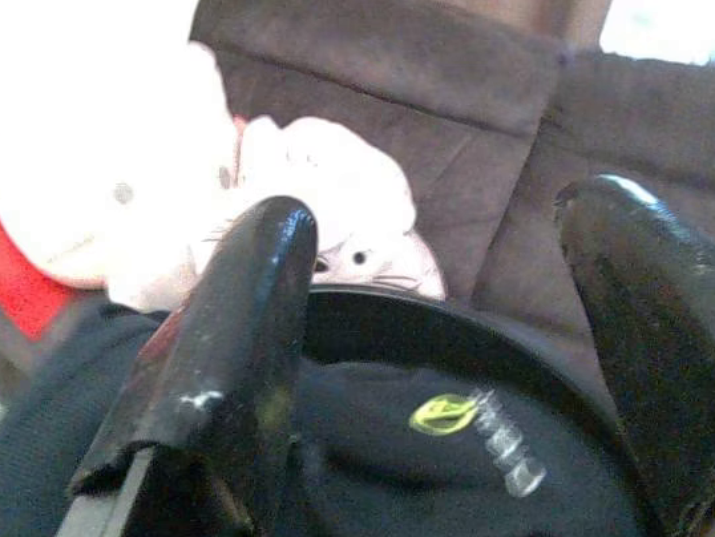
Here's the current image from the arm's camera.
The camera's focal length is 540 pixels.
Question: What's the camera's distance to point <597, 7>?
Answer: 42.8 in

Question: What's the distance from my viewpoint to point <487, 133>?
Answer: 39.5 in

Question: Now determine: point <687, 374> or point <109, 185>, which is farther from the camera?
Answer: point <109, 185>

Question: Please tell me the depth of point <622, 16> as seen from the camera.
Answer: 42.8 in

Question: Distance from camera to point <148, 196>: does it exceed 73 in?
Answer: no

